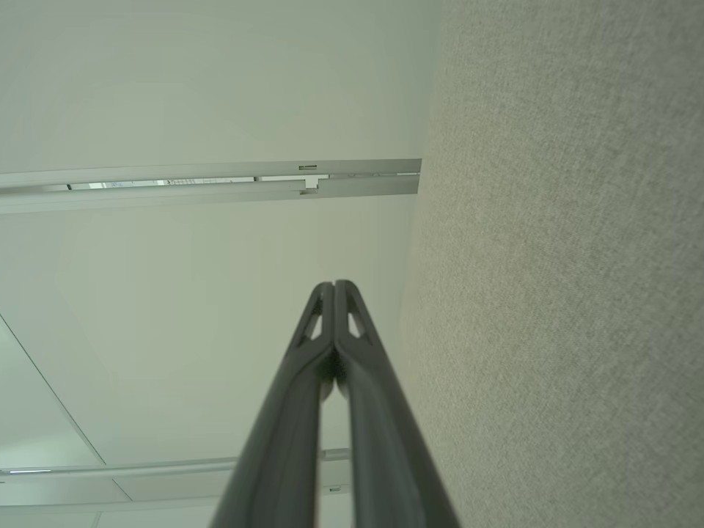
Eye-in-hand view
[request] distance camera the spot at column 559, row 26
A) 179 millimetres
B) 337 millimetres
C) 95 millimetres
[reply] A) 179 millimetres
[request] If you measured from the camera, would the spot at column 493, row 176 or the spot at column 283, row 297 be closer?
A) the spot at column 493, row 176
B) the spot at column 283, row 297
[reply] A) the spot at column 493, row 176
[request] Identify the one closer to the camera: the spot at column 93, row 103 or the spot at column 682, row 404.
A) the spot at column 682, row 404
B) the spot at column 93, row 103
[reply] A) the spot at column 682, row 404
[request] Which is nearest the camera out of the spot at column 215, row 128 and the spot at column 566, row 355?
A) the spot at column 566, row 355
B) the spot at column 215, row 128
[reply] A) the spot at column 566, row 355
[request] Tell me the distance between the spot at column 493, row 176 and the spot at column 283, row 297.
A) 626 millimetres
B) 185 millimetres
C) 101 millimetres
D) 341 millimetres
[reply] A) 626 millimetres
